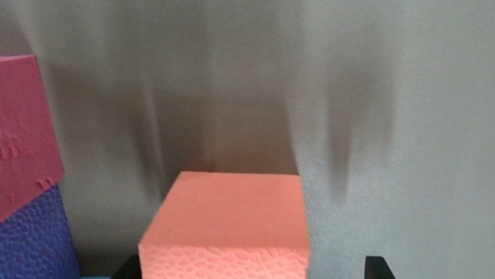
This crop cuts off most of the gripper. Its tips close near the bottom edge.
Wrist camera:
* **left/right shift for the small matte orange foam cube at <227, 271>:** 0.7 cm left
